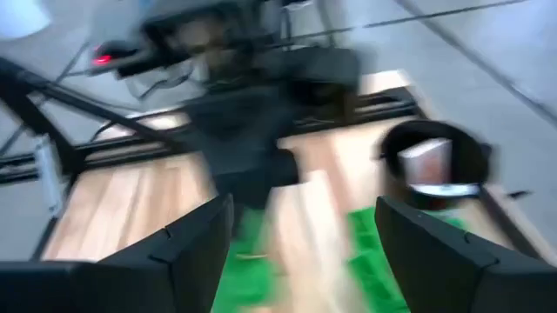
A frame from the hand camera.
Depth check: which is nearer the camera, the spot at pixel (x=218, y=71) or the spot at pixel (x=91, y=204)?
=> The spot at pixel (x=218, y=71) is closest.
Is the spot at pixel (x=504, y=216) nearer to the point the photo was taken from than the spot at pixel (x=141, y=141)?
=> yes
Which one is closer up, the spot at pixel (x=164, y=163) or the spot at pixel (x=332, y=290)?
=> That's the spot at pixel (x=332, y=290).
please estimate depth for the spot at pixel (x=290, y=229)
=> Close to 18.2in.
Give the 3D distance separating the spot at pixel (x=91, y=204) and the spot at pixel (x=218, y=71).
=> The distance is about 20.2in.
